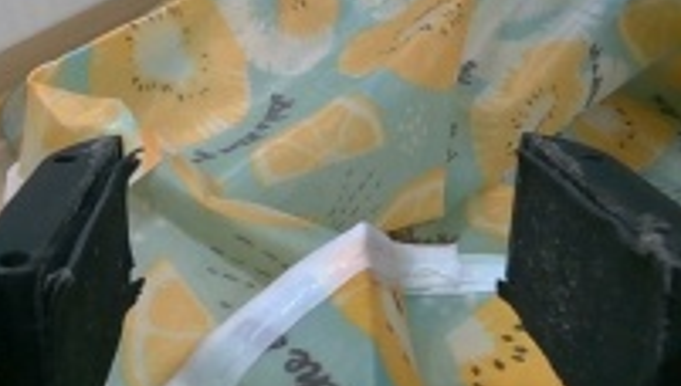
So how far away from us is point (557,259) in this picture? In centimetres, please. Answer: 9.8cm
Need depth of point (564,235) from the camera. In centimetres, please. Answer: 9.6cm
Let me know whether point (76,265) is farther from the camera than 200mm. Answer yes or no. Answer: No
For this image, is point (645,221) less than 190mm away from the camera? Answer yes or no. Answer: Yes
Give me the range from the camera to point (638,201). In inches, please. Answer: 3.5in
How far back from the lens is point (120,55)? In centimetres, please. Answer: 20.9cm
